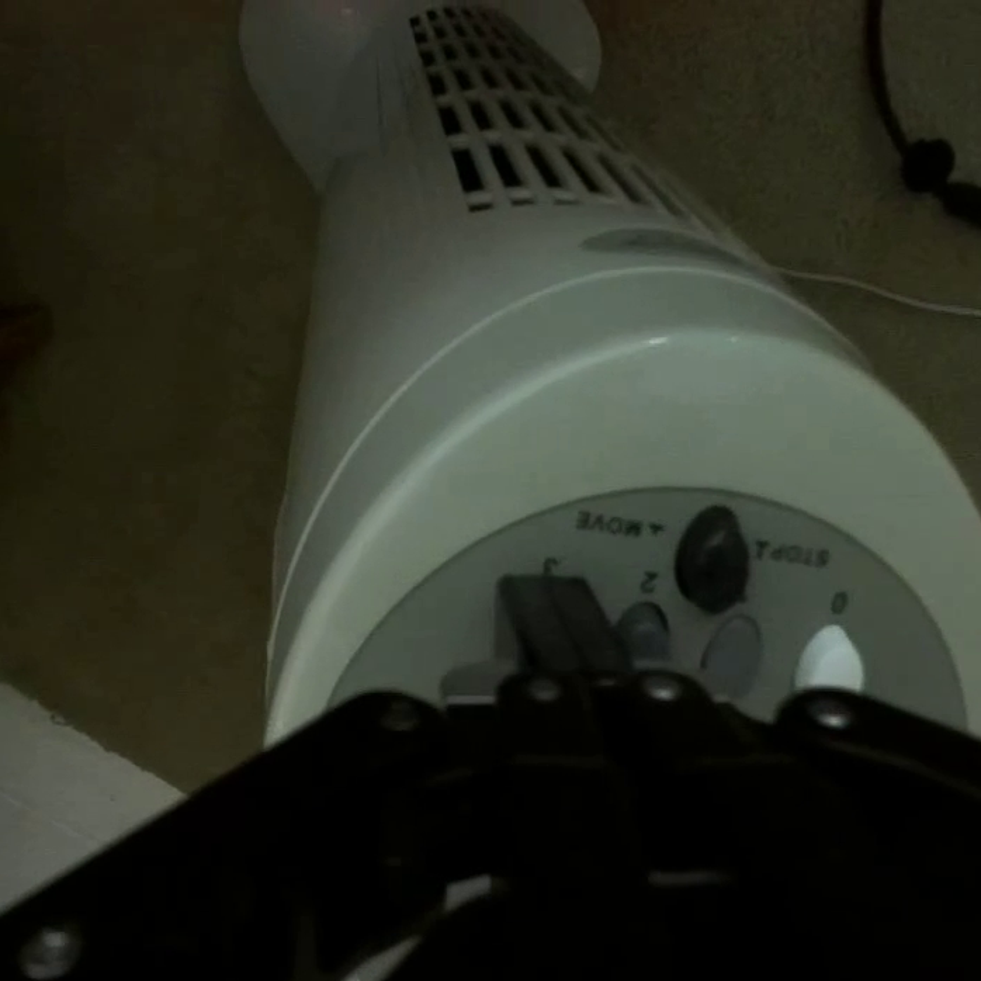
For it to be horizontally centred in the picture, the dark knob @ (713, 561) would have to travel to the left.
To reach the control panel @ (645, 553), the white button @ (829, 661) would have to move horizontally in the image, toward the left.
